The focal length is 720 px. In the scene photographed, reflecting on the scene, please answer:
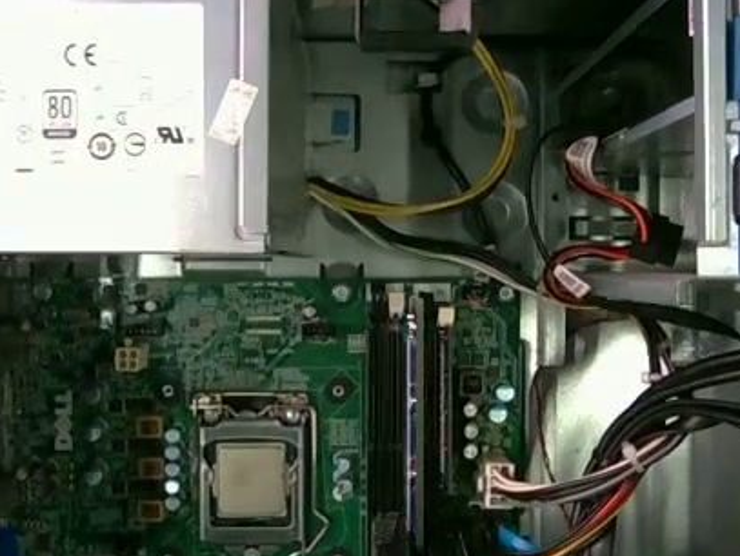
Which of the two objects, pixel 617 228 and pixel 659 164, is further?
pixel 617 228

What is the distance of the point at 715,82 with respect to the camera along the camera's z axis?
169 millimetres

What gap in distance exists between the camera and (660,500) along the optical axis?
1.114 feet

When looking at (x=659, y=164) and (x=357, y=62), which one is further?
(x=357, y=62)

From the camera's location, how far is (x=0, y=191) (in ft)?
0.58

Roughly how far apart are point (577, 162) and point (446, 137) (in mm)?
81

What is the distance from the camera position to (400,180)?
0.33m

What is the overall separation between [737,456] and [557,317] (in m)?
0.12

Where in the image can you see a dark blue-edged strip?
(415, 420)

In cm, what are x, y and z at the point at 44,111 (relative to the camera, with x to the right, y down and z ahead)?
(-8.0, -4.1, 17.6)

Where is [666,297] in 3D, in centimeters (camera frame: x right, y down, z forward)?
(7.9, 0.5, 19.1)

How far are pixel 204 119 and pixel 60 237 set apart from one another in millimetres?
46

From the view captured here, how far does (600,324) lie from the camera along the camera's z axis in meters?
0.33

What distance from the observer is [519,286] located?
12.15 inches

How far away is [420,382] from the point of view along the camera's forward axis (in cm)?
31.2

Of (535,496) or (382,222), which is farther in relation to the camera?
(382,222)

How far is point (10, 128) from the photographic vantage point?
0.577ft

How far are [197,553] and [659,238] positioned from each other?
0.767 feet
